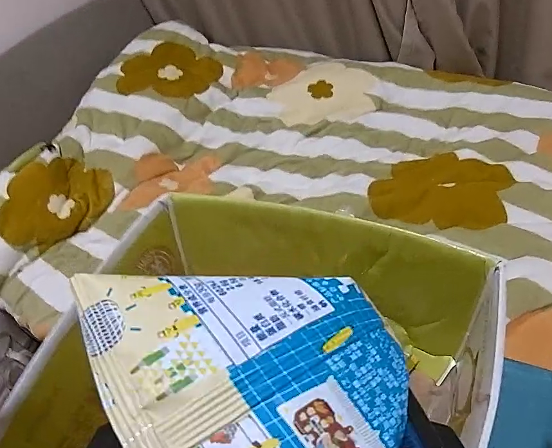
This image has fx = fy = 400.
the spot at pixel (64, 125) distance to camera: 107 cm.
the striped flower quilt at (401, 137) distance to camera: 82 cm.
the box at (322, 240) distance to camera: 26 cm.
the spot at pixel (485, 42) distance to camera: 96 cm.
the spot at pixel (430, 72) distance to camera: 97 cm.
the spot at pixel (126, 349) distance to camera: 9 cm.
